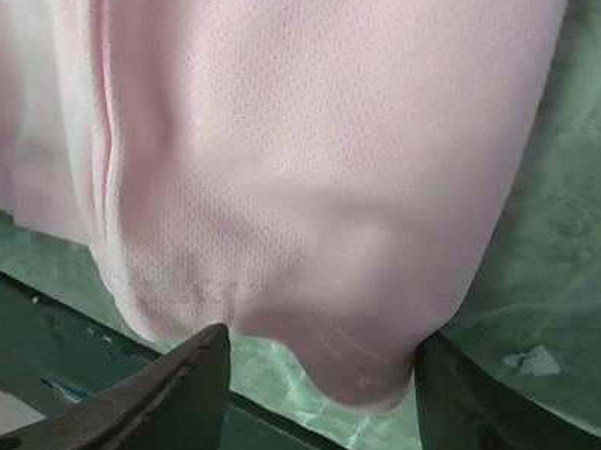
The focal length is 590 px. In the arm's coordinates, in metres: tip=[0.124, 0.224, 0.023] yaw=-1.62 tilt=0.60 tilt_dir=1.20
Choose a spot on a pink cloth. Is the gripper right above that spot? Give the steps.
Pink cloth: at (271, 106)
Spot straight below the gripper: (320, 338)
Gap right in the image ≈ -0.011 m
Gap up in the image ≈ 0.060 m
Image right, in the arm's axes = (cos(yaw), sin(yaw)) = (cos(-1.62), sin(-1.62)) = (-0.049, -0.999)
Image up, in the arm's axes = (-sin(yaw), cos(yaw)) = (0.999, -0.049)
Move = gap right × image right + gap up × image up = -0.011 × (-0.049, -0.999) + 0.060 × (0.999, -0.049) = (0.060, 0.008) m
New position = tip + move = (0.124, 0.224) + (0.060, 0.008) = (0.184, 0.232) m
Distance to move = √(0.060² + 0.008²) = 0.061 m
Lined up (within 0.02 m)? 0.061 ≥ 0.02, so no
